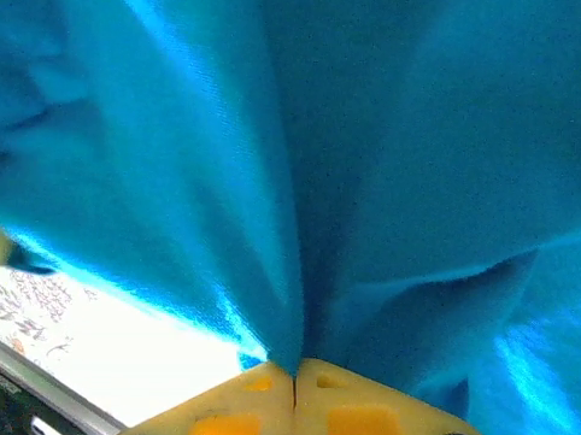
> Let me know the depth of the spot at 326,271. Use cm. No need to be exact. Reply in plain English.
The range from the camera to the spot at 326,271 is 14 centimetres.
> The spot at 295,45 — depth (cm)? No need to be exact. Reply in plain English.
The spot at 295,45 has a depth from the camera of 14 centimetres.
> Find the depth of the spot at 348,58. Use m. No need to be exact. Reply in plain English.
Seen from the camera, the spot at 348,58 lies at a depth of 0.14 metres.
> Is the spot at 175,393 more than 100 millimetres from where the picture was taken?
Yes
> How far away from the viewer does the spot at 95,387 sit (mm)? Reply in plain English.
Measured from the camera, the spot at 95,387 is 305 millimetres away.
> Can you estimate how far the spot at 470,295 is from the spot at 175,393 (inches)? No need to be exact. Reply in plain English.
The distance separating the spot at 175,393 and the spot at 470,295 is roughly 7 inches.
